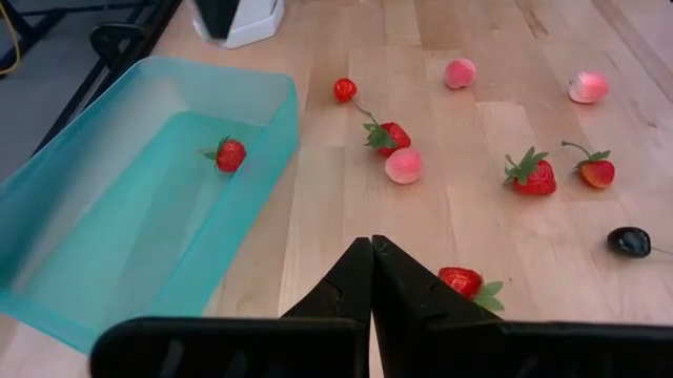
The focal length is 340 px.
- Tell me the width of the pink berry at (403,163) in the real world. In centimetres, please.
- around 3.3cm
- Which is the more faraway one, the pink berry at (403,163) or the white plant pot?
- the white plant pot
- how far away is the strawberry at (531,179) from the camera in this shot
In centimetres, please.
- around 28.0cm
